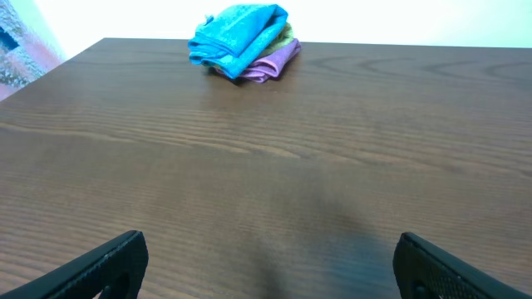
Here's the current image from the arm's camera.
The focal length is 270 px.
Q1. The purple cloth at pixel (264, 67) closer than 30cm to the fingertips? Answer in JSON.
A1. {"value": false}

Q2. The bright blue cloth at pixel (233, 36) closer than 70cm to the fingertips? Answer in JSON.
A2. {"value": true}

